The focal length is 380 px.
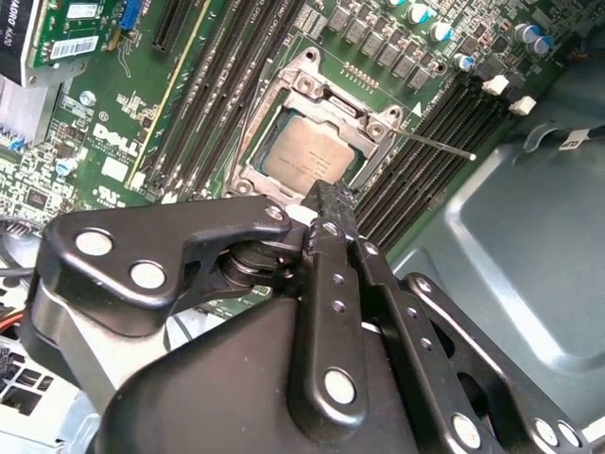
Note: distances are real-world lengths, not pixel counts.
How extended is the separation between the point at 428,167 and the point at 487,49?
68mm

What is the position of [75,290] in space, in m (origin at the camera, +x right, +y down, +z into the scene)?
(-0.040, 0.012, 0.065)

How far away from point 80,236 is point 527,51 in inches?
8.78

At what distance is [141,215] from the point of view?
0.267ft

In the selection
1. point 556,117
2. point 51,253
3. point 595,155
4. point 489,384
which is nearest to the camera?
point 51,253

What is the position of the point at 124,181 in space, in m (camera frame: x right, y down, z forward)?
(-0.109, -0.027, 0.229)

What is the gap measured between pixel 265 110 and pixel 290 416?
0.175 m

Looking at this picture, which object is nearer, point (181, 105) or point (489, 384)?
point (489, 384)

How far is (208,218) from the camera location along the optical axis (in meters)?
0.093

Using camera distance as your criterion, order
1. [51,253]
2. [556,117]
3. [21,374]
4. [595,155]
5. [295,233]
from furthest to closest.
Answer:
[21,374]
[556,117]
[595,155]
[295,233]
[51,253]

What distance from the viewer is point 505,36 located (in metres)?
0.190

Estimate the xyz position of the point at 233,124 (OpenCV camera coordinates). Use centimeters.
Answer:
(-3.8, -5.6, 21.0)

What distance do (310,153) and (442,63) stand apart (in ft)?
0.277

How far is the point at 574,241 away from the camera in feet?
0.508

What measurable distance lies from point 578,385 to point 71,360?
154mm

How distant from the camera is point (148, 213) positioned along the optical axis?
0.273ft

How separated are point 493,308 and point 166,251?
15.3 cm

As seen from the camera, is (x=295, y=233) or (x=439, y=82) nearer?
(x=295, y=233)

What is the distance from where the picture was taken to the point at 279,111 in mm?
205

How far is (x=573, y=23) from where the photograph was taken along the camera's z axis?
0.615 feet

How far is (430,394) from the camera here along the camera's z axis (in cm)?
6.9

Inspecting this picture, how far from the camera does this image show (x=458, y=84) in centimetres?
19.9

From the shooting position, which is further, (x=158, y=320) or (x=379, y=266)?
(x=379, y=266)
